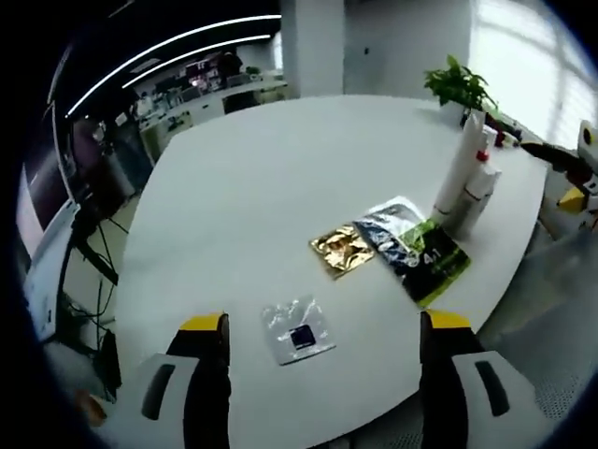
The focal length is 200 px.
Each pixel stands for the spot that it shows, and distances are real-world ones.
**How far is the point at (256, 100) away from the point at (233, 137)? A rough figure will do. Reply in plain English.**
The estimated distance from the point at (233, 137) to the point at (256, 100) is 2678 millimetres.

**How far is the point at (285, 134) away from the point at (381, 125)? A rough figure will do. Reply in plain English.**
The estimated distance from the point at (381, 125) to the point at (285, 134) is 321 millimetres.

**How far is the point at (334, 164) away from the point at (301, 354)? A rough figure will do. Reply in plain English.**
The estimated distance from the point at (301, 354) to the point at (334, 164) is 345 millimetres.

